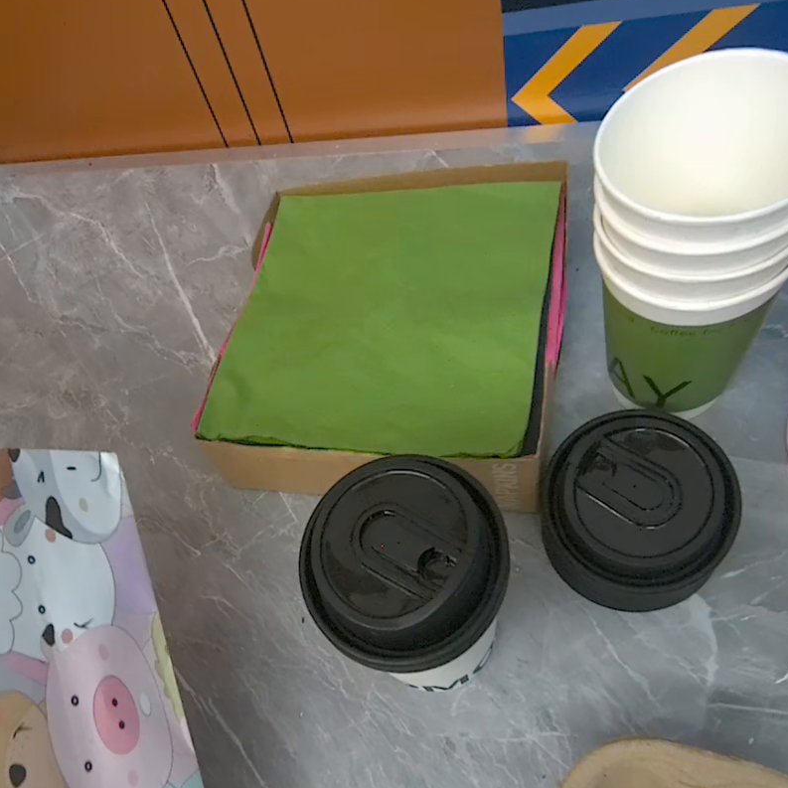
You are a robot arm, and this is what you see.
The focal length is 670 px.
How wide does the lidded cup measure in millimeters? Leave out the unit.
87
